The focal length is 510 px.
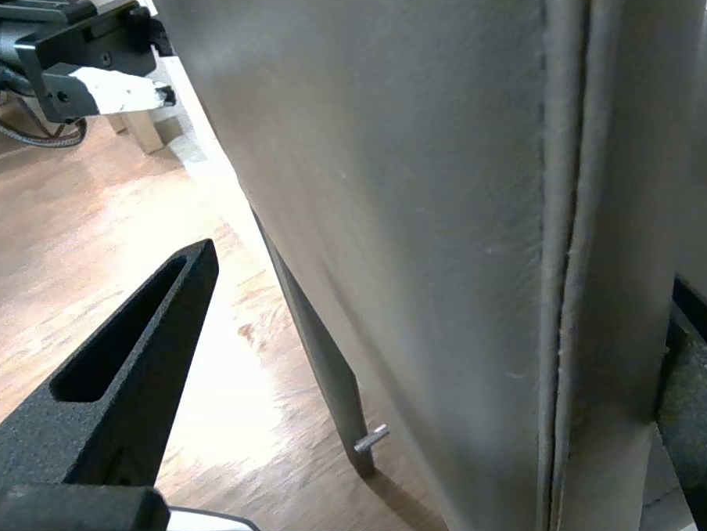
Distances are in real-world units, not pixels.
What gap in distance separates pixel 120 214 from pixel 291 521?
96.4 centimetres

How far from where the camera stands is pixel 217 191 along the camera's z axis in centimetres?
139.6

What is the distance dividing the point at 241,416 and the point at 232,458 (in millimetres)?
75

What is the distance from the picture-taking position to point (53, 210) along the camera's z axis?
141.9 centimetres

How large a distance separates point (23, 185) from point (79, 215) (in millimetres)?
349

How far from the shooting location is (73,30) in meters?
0.32

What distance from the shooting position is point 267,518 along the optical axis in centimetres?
72.5

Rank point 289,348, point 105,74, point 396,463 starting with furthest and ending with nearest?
point 289,348 → point 396,463 → point 105,74

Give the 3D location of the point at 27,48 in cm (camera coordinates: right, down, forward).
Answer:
(-19.1, -12.7, 30.1)

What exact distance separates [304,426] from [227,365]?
21.6 cm

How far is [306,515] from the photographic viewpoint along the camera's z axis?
2.347ft

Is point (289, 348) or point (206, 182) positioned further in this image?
point (206, 182)

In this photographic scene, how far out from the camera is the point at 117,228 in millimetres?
1304

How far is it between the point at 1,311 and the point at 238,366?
1.989 feet

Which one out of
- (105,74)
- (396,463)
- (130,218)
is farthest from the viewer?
(130,218)

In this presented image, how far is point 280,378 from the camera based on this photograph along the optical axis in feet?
2.96

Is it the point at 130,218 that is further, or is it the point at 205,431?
the point at 130,218

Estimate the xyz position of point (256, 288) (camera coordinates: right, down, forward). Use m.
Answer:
(-0.207, 0.051, 1.088)

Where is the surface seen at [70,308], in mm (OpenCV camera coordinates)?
(-613, 94, 1106)

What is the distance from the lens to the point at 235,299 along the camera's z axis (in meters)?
1.07

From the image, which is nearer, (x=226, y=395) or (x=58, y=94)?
(x=58, y=94)

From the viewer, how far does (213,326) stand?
1.04m

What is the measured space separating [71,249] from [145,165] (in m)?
0.38
